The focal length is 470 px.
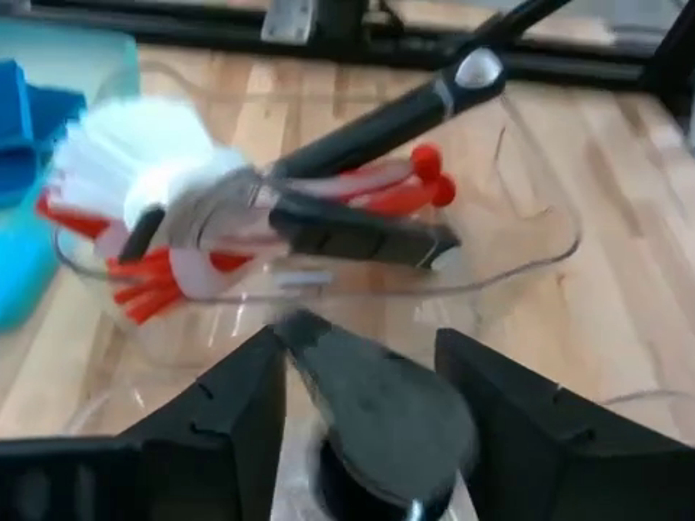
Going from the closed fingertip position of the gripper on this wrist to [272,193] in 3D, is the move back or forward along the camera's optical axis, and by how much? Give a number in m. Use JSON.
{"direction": "forward", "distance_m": 0.104}

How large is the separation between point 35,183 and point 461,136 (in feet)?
1.21

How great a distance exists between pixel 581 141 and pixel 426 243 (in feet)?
0.92

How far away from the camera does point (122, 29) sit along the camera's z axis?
48.8cm

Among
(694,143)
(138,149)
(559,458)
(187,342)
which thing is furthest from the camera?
(694,143)

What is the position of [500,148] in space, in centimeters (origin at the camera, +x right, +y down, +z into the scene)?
(14.4, -10.7, 45.3)

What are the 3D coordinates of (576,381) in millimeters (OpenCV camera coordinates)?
(148, 79, 310)

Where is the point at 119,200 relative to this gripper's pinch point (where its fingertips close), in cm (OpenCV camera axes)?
(-8.6, -4.1, 5.3)

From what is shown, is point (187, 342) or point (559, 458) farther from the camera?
point (187, 342)

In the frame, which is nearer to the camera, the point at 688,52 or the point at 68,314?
the point at 68,314

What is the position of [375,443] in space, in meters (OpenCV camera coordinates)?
(0.005, 0.030, 0.077)

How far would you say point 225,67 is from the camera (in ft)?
1.60

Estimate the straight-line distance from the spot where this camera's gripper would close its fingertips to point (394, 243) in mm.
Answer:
164

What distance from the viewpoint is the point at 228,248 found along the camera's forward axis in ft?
0.68

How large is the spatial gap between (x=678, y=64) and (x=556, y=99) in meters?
0.13

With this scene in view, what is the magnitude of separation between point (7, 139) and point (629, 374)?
46.5 cm

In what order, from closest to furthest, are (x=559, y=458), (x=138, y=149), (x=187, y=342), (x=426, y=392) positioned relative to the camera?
(x=559, y=458) → (x=426, y=392) → (x=138, y=149) → (x=187, y=342)

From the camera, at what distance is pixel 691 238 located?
1.334 ft

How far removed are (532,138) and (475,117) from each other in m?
0.06

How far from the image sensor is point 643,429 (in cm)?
6.5

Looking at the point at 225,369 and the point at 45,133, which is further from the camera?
the point at 45,133

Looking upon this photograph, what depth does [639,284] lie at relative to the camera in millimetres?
368

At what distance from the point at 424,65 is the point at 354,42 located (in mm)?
82

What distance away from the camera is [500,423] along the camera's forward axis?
0.250 feet

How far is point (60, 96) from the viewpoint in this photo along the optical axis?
1.235 ft

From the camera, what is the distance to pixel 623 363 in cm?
32.2

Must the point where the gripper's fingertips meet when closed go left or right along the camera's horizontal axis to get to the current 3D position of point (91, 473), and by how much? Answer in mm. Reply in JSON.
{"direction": "left", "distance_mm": 24}
